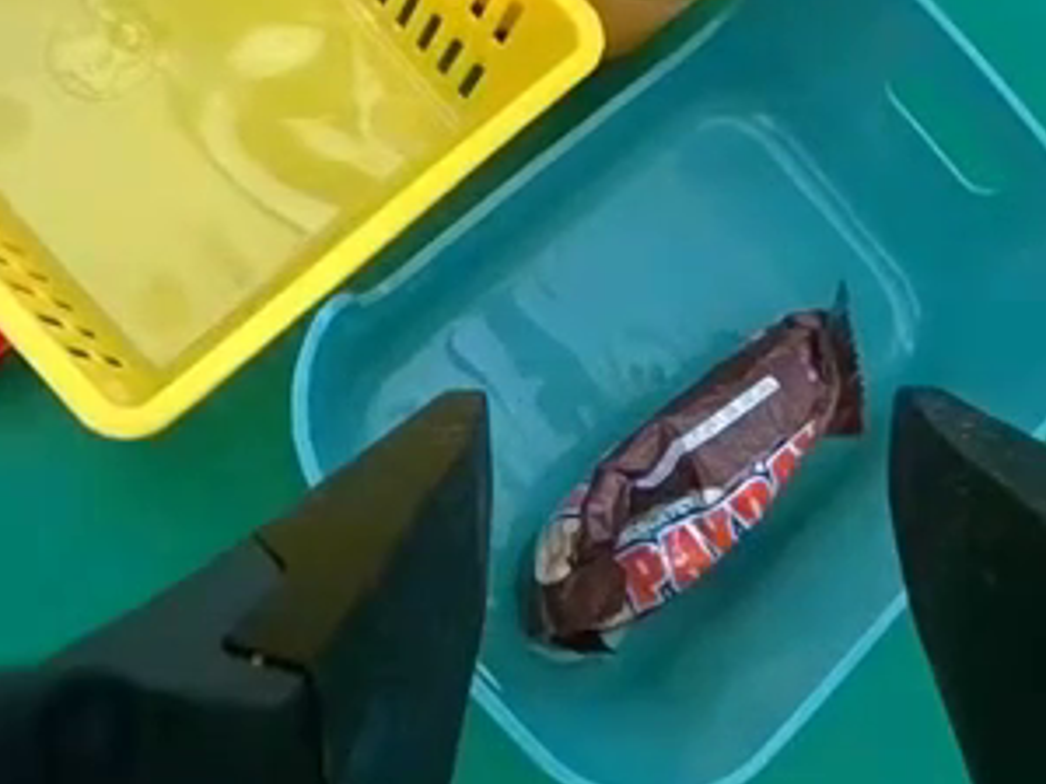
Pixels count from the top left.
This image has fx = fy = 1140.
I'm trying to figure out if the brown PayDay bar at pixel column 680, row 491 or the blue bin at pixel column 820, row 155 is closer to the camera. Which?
It looks like the brown PayDay bar is nearer.
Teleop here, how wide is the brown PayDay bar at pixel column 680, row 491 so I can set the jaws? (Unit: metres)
Approximately 0.027 m.
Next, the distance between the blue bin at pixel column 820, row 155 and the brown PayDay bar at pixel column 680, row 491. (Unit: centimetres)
Looks like 9.8 cm.
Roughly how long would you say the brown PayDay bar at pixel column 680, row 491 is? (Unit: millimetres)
89 mm end to end.
